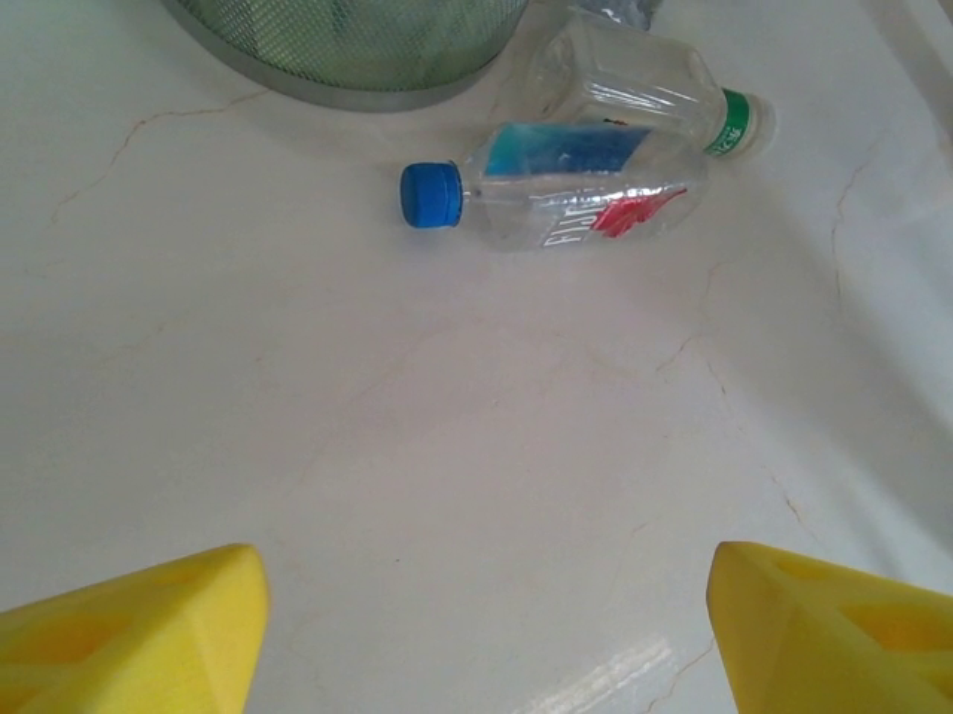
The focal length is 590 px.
### Would the gripper have to move left or right to meet the blue label?
right

### Estimate the sideways and vertical offset of the blue-capped bottle near [544, 185] from the gripper's line of sight. I need it in centimeters. Round it.
right by 3 cm and up by 3 cm

### From the wrist camera view, how far is the blue cap from the fingertips in centimeters? Round it.
21 cm

### by how far is the blue label above or below the gripper axis in the wrist cam image
I need it in centimeters. Round it.
up by 4 cm

